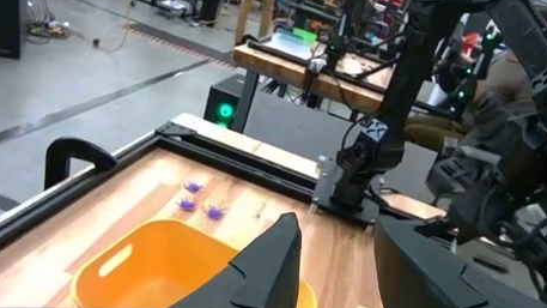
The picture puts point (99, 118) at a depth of 2.70 m.
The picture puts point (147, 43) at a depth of 4.55 m.
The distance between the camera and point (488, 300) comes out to 0.06 m.
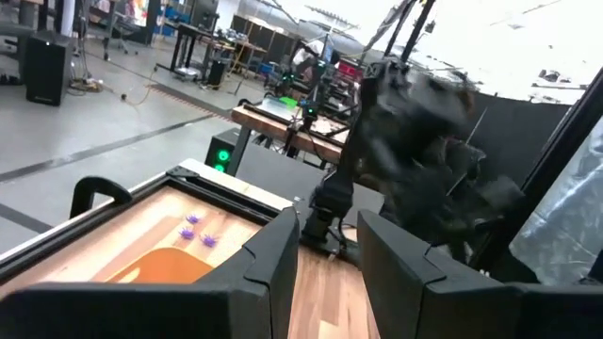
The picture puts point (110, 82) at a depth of 4.15 m.
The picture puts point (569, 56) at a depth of 3.59 m.
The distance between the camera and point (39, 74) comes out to 2.78 m.
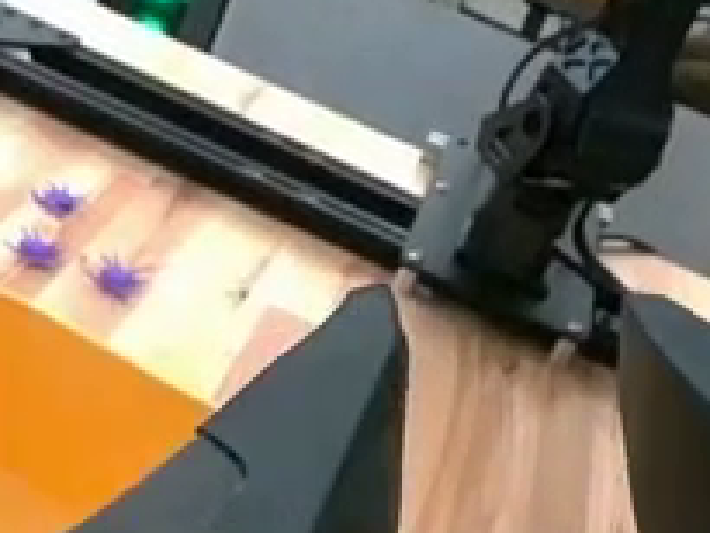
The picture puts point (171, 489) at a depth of 0.07 m.
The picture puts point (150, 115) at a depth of 0.74 m.
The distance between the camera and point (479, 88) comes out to 1.62 m.
